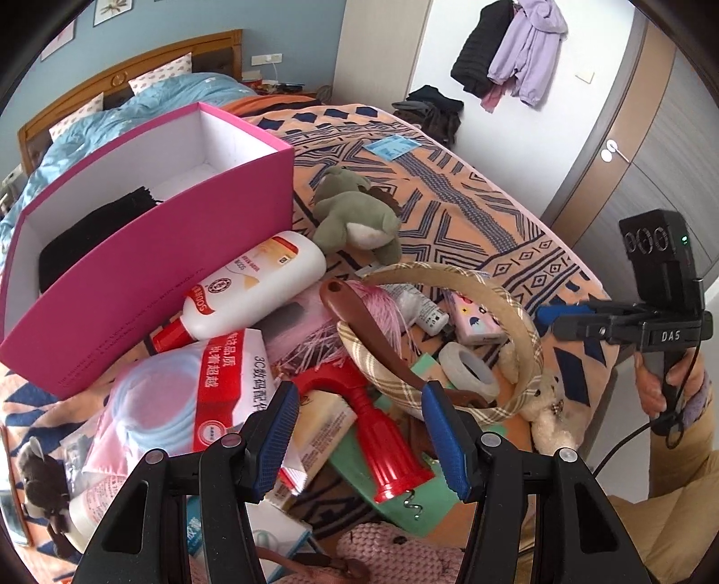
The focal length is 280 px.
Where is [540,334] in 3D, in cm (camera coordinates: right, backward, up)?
(20.3, -26.7, -2.1)

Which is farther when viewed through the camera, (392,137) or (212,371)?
(392,137)

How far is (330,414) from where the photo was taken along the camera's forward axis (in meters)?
0.148

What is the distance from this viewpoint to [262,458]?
0.071 meters

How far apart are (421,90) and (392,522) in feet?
6.211

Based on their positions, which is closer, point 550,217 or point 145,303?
point 145,303

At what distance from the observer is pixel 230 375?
0.143 meters

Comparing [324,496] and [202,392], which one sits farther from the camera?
[324,496]

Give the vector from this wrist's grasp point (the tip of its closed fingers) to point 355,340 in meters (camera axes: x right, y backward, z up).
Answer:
(-0.003, -0.041, 0.020)

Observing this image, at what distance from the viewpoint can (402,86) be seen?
1.393 meters

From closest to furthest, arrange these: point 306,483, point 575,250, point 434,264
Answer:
1. point 306,483
2. point 434,264
3. point 575,250

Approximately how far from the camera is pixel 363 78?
1557 millimetres

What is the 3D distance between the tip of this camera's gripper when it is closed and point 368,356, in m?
0.033

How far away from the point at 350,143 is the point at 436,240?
0.244m

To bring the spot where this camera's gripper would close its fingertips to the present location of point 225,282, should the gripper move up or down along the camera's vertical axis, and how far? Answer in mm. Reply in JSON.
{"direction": "up", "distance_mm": 61}

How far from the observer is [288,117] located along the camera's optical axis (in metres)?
0.461

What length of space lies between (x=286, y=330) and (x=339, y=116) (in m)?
0.547

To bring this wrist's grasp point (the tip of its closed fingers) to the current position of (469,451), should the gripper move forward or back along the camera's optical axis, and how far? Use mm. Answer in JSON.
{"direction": "back", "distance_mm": 59}

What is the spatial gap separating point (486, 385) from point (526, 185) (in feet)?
4.813

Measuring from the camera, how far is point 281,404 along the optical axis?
3.84 inches

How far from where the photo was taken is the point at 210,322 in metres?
0.170

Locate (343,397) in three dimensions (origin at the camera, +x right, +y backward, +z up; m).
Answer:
(-0.011, -0.168, -0.051)

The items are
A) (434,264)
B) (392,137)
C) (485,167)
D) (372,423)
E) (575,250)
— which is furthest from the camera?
(485,167)

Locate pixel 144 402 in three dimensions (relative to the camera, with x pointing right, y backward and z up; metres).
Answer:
(-0.137, -0.129, -0.054)

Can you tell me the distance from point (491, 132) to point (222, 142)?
150.3 cm

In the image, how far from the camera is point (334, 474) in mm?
169

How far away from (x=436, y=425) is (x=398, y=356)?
9.4 cm
